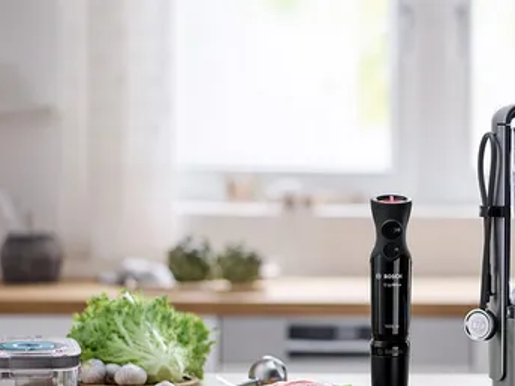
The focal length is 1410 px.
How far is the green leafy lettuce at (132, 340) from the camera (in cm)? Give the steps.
Opposite edges: (74, 315), (206, 360)
Actual size ≈ 23.3 cm
Size in pixels = √((206 − 74)² + (360 − 315)²) = 139 px
Depth = focal length × actual size ÷ size in pixels = 1410 × 23.3 ÷ 139 = 236.4 cm
